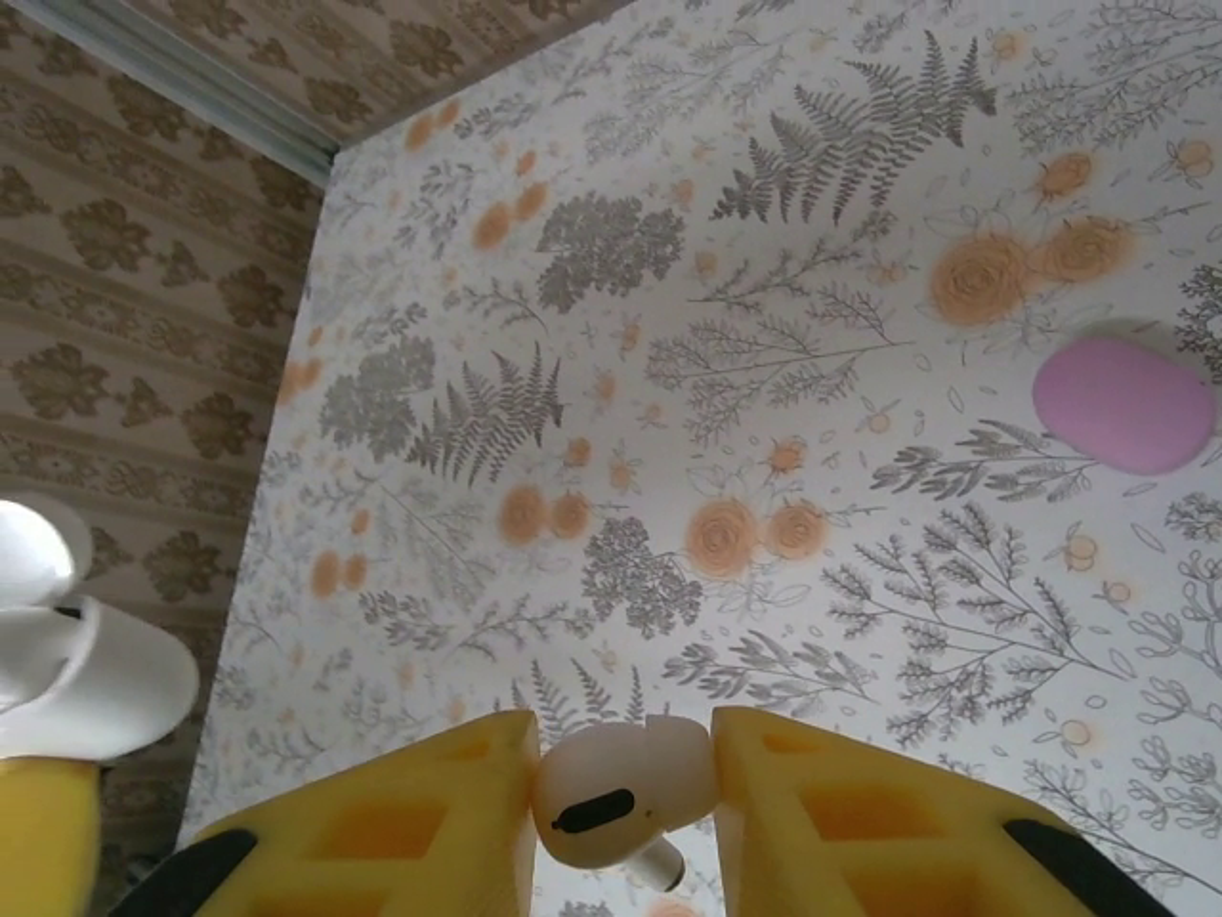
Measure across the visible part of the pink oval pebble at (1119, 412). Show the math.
Physical span ≈ 4.3 cm
Edge pixels: (1098, 459), (1149, 350)
Span in pixels = √((1149 − 1098)² + (459 − 350)²) = 120 px
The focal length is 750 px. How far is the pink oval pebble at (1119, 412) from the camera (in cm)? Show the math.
Depth = focal length × physical span / span in pixels = 750 × 4.3 / 120 = 26.9 cm
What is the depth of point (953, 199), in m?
0.356
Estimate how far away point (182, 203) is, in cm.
72.9
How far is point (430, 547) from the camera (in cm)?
52.6
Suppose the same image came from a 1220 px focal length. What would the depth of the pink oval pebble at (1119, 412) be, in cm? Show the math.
Depth = focal length × physical span / span in pixels = 1220 × 4.3 / 120 = 43.7 cm
